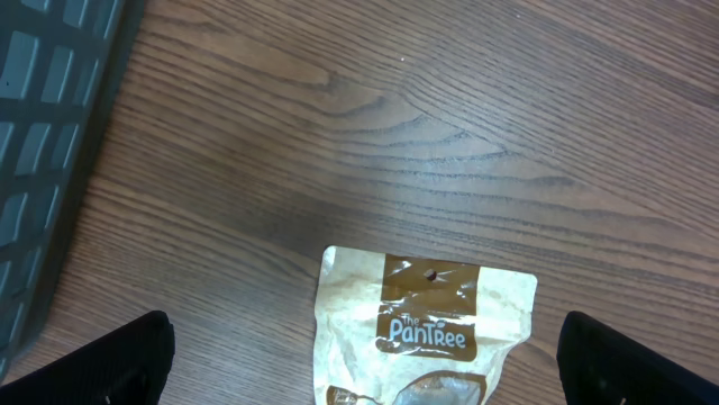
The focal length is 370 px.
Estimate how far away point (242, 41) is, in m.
0.23
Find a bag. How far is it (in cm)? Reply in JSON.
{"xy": [425, 320], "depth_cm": 27.0}
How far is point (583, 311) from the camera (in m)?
0.27
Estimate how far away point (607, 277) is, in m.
0.27
